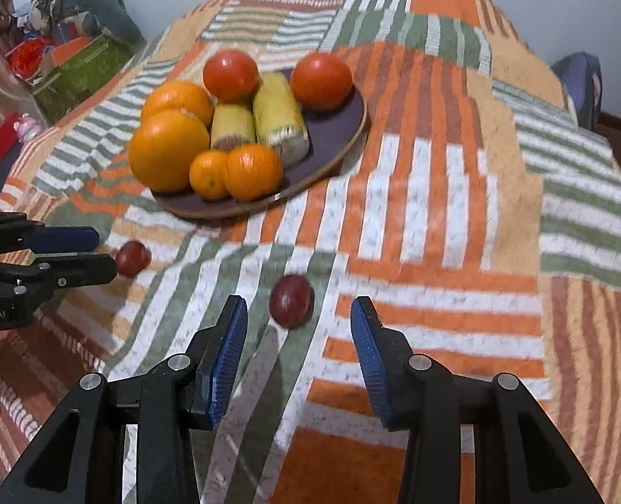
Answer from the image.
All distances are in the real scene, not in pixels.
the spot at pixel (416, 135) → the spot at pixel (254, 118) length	12.2 cm.
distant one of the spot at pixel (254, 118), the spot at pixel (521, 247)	The spot at pixel (254, 118).
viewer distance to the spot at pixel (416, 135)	20.4 cm.
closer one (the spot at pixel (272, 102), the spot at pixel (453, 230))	The spot at pixel (453, 230).
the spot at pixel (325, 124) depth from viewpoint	22.5 cm.
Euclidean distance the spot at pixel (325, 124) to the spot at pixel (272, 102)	4.6 cm.
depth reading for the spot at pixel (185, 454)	4.9 cm.
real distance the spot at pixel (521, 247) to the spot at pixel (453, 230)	4.7 cm.
